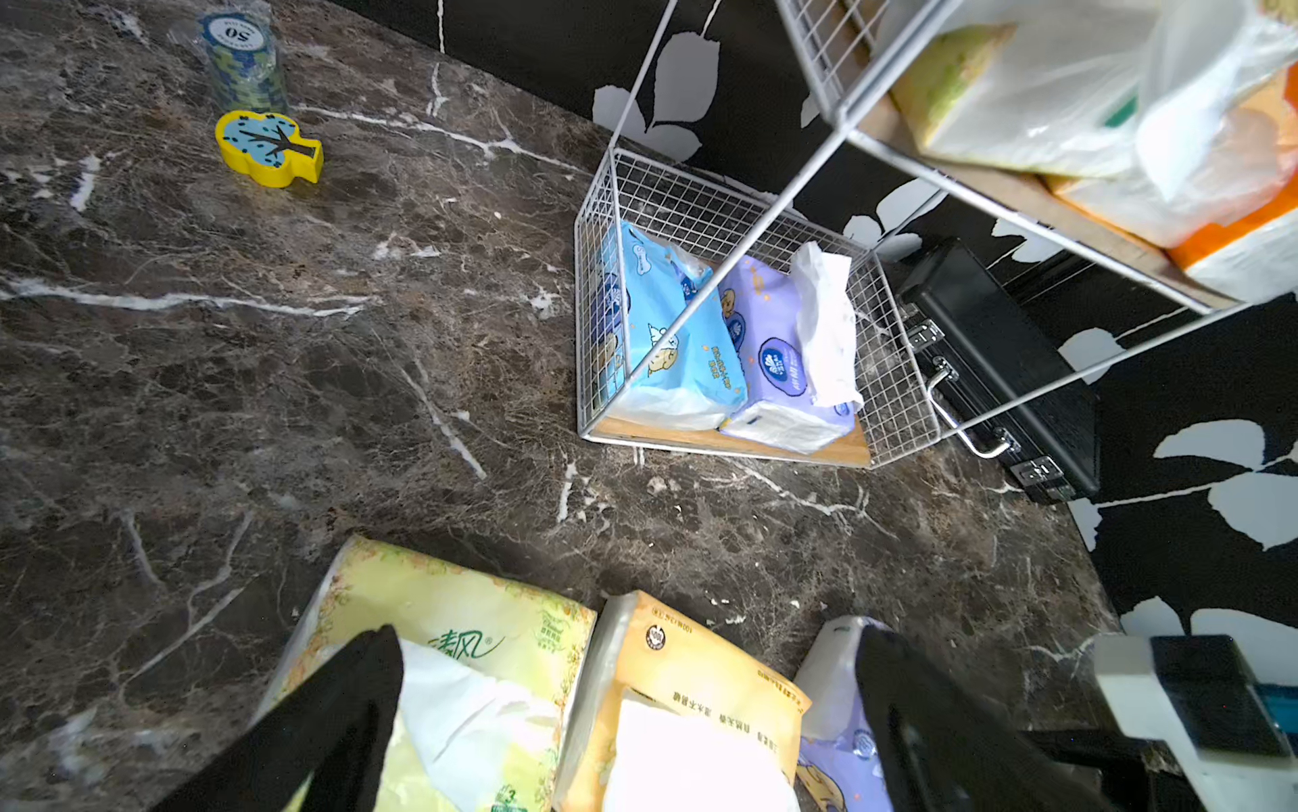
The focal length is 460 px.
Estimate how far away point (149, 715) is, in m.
0.186
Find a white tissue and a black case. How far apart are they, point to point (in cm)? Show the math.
White tissue: pixel (827, 317), depth ≈ 34.9 cm
Black case: pixel (1002, 359), depth ≈ 54.8 cm
Gap in the image plane ≈ 29.6 cm
Depth gap = 54.8 − 34.9 = 19.9 cm
Distance = √(gap in the image plane² + depth gap²) = √(29.6² + 19.9²) = 35.7 cm
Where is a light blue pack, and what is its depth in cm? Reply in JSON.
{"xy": [691, 390], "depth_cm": 29.9}
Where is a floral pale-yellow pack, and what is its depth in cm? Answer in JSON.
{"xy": [507, 627], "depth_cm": 20.5}
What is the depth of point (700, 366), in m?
0.331
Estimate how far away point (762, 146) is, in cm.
55.8
